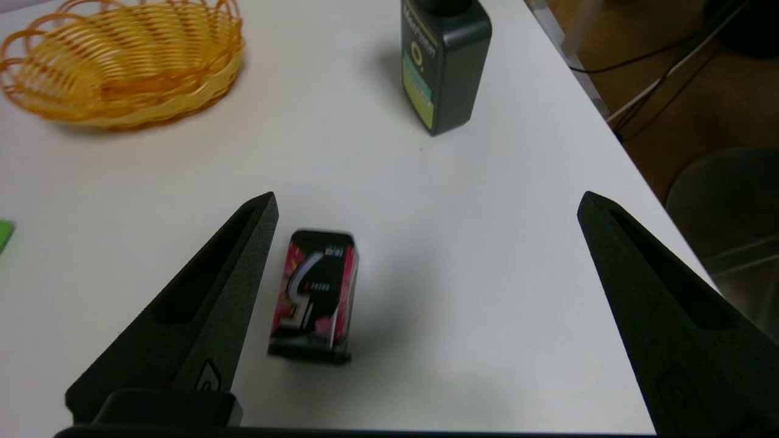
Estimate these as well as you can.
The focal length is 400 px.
Where in the image do you see the bottle, and how far from the camera (in inches)? -> (443,67), 9 inches
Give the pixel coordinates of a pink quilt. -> not in this picture
Give the pixel coordinates of the basket. -> (118,64)
Give a pixel on any box, and its distance along the optical axis in inches. -> (314,295), 9 inches
